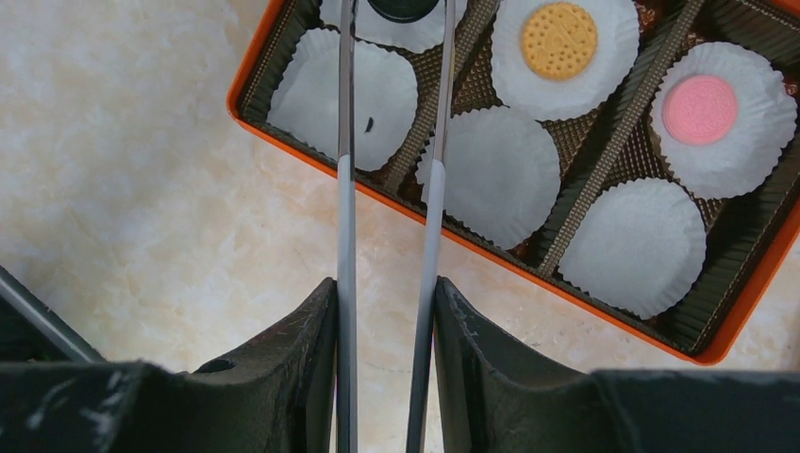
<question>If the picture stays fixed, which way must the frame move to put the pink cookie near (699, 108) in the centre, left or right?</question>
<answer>right</answer>
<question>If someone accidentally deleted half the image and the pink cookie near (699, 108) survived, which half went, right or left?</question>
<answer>left</answer>
